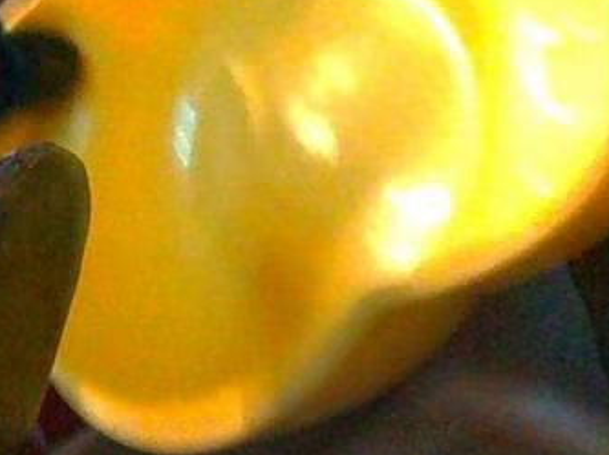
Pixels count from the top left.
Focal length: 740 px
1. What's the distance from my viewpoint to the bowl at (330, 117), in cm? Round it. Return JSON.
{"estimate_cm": 15}
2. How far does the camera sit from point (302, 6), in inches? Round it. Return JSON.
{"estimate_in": 6}
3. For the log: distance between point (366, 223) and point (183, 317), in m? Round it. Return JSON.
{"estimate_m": 0.04}
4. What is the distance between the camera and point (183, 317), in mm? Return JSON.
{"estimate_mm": 156}
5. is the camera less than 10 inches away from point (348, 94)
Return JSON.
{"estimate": true}
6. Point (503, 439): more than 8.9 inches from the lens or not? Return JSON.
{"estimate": true}
